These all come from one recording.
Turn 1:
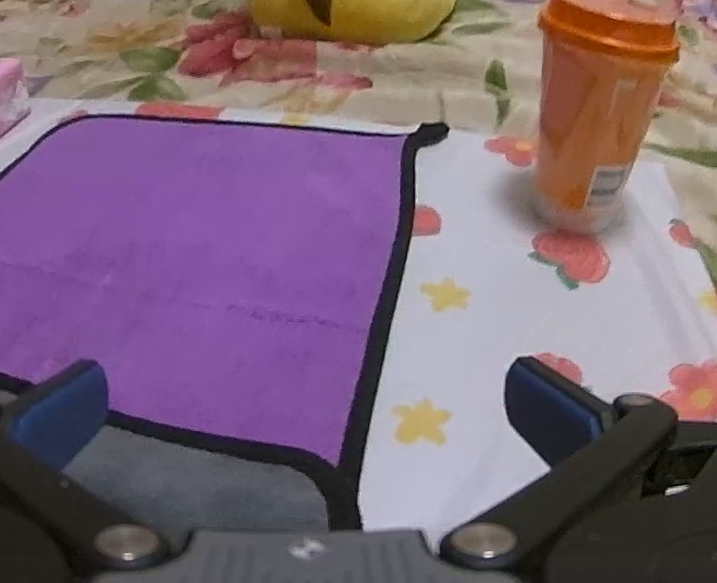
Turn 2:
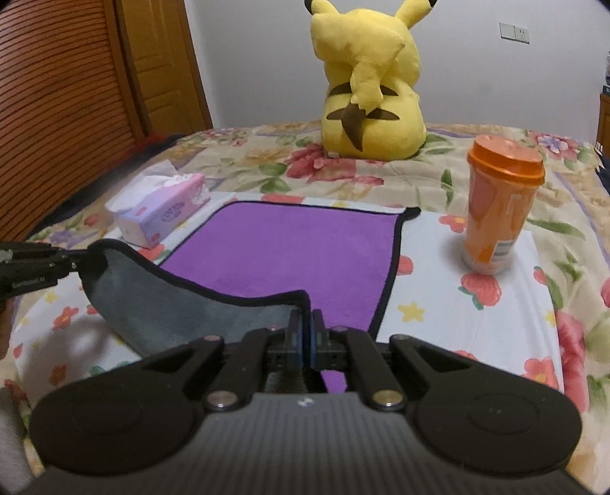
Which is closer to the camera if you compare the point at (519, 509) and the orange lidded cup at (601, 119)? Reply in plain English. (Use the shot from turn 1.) The point at (519, 509) is nearer the lens.
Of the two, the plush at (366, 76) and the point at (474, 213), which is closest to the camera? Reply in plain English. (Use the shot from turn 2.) Going with the point at (474, 213).
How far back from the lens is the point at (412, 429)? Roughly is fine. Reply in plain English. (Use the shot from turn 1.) Depth: 10 inches.
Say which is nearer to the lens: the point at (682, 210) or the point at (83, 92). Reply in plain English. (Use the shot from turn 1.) The point at (682, 210) is the nearer one.
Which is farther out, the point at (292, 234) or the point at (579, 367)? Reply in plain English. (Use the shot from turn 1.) That would be the point at (292, 234).
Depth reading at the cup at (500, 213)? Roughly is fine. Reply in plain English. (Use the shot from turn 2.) Around 8 inches.
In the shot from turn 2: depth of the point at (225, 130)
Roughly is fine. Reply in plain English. Its depth is about 38 inches.
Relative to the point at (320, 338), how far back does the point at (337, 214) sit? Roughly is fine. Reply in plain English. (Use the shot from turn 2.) Looks like 11 inches.
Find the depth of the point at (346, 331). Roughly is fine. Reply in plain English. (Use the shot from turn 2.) 4 inches.
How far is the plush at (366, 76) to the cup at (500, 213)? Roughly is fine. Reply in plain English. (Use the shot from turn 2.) About 15 inches apart.
